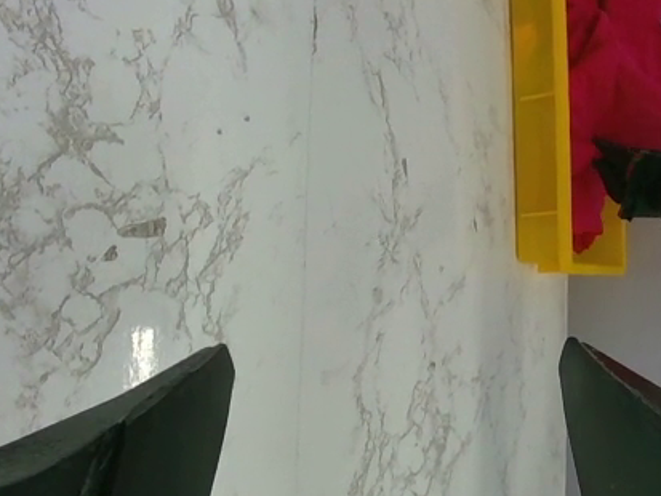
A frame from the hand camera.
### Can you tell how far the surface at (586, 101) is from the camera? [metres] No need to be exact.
In camera coordinates, the surface at (586, 101) has a depth of 0.68m.

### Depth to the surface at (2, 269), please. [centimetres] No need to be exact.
The camera sees the surface at (2, 269) at a depth of 25cm.

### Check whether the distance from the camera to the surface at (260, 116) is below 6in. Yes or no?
no

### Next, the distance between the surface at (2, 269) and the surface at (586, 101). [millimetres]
As the crow flies, the surface at (2, 269) to the surface at (586, 101) is 616mm.

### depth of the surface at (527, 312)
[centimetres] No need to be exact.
From the viewpoint of this photo, the surface at (527, 312) is 67cm away.

